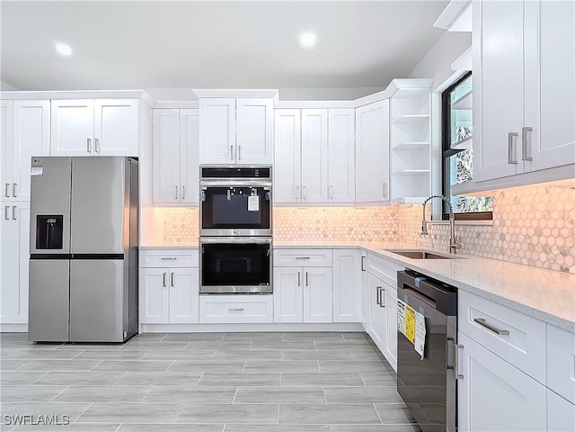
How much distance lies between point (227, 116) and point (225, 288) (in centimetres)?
179

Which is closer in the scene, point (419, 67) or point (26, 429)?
point (26, 429)

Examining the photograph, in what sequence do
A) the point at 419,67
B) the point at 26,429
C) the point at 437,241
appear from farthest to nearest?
the point at 419,67 → the point at 437,241 → the point at 26,429

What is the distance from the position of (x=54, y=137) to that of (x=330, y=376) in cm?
359

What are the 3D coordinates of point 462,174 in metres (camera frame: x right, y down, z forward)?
(1.51, -0.36, 3.54)

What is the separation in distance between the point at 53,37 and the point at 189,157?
165 cm

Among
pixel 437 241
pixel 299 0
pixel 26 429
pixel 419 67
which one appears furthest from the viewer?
pixel 419 67

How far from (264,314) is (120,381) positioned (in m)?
1.61

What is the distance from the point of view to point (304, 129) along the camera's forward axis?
15.1ft

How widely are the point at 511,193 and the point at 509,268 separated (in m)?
0.55

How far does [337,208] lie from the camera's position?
487cm

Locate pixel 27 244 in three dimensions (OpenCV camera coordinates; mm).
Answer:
(-2685, 292, 4234)

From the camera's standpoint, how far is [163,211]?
15.9 feet

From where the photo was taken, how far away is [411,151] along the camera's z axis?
4.25m

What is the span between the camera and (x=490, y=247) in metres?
2.68

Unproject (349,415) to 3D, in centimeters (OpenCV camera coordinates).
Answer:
(36, 116, 240)

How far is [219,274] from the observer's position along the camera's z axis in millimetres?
4227

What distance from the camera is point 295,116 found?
15.1 ft

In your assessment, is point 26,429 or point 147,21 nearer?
point 26,429

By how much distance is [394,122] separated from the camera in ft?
13.7

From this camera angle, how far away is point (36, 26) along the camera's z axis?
11.5 ft

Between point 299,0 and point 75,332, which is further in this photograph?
point 75,332

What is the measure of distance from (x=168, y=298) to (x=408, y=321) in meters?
2.76
